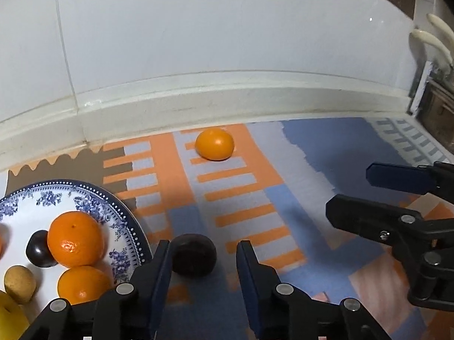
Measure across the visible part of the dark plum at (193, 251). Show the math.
Physical size ~ 2.8 cm
Edges: (193, 233), (193, 278)
Size in the image = 278 - 233 = 45 px
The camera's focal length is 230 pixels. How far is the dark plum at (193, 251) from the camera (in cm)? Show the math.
Depth = focal length * physical size / size in the image = 230 * 2.8 / 45 = 14.3 cm
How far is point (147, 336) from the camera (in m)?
0.061
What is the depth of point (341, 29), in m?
0.237
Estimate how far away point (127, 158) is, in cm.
22.5
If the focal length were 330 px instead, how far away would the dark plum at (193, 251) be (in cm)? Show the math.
Depth = focal length * physical size / size in the image = 330 * 2.8 / 45 = 20.5 cm
